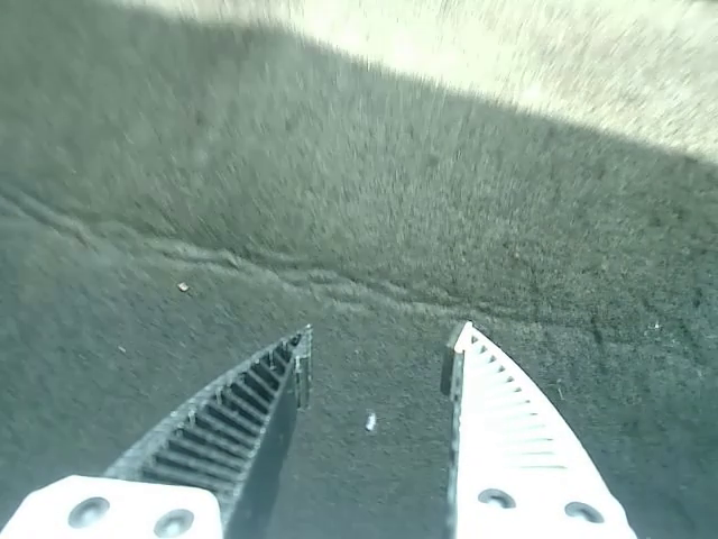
Prompt: In this picture, how far from the camera is the bare dark mat at 226,170?
a) 211 mm
b) 448 mm
Response: a

Prompt: The point at 425,317 is how far from the camera?
a) 205 mm
b) 359 mm
Response: a

Prompt: Could you estimate how far the point at 618,197 is from the camera?
a) 65 mm
b) 215 mm
c) 118 mm
d) 36 mm
Response: b

Prompt: From where this photo was taken, how far away is the point at 495,480?
a) 79 mm
b) 49 mm
Response: a

